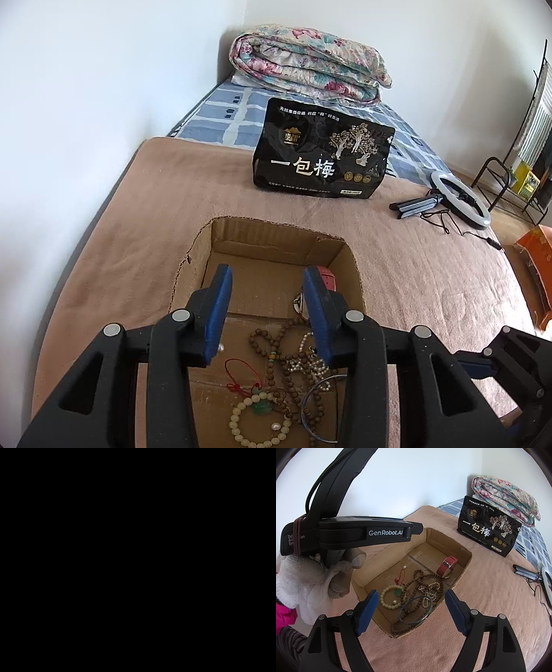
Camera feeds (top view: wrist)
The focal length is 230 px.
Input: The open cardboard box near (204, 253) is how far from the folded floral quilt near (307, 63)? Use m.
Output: 0.941 metres
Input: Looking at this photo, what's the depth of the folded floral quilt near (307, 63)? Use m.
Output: 0.828 metres
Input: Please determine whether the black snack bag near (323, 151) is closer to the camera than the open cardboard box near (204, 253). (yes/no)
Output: no
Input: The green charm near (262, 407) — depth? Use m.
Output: 0.170 metres
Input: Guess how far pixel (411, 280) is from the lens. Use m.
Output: 0.323 metres
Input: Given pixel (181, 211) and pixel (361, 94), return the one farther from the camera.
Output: pixel (361, 94)
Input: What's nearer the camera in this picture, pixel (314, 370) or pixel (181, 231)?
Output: pixel (314, 370)
